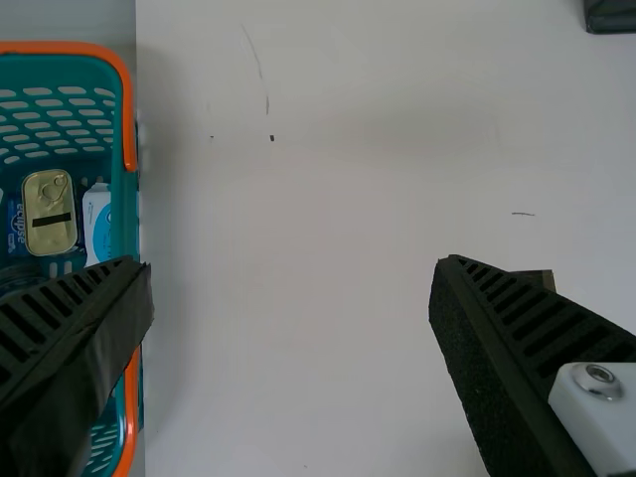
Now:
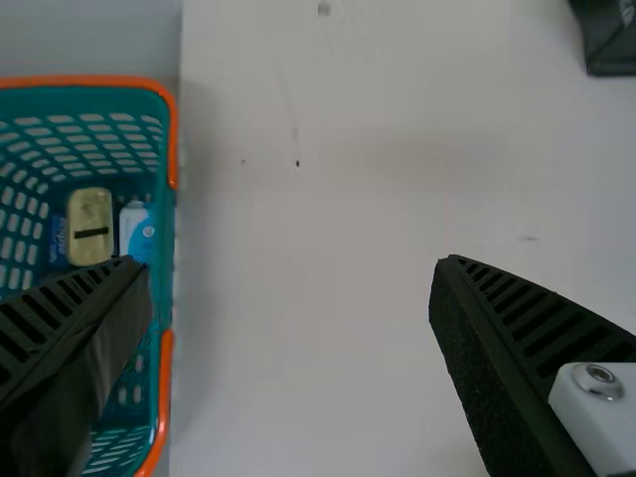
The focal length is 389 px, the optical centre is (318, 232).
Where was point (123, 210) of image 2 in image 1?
[86, 193]
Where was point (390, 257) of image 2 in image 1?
[374, 238]
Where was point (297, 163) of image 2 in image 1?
[272, 138]
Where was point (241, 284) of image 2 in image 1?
[214, 273]
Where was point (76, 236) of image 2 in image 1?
[34, 223]
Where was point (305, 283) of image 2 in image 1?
[283, 269]
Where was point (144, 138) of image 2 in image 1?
[101, 113]
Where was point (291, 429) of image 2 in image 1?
[273, 425]
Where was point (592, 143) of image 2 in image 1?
[590, 108]
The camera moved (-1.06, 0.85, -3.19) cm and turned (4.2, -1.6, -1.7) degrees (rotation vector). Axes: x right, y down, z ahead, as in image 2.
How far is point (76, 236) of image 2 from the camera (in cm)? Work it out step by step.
Same point in image 1: (34, 223)
Lens distortion: small
Without the rotation = (34, 223) rotated by (-4.2, 1.6, 1.7) degrees = (50, 243)
Parallax in x = 50 - 76 = -26 px
Pixels from centre = 50 - 318 = -268 px
Depth = (focal length * move right - pixels from centre * move ahead) / parallax = (389 * (-1.06) - (-268) * (-3.19)) / (-26) = (-412.34 - 854.92) / (-26) = -1267.26 / (-26) = 48.7 cm
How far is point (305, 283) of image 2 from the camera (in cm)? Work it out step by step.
Same point in image 1: (283, 269)
Lens distortion: small
Without the rotation = (283, 269) rotated by (-4.2, 1.6, 1.7) degrees = (292, 297)
Parallax in y = 297 - 283 = 14 px
Pixels from centre = 297 - 232 = 65 px
Depth = (focal length * move down - pixels from centre * move ahead) / parallax = (389 * 0.85 - 65 * (-3.19)) / 14 = (330.65 - (-207.35)) / 14 = 538 / 14 = 38.4 cm
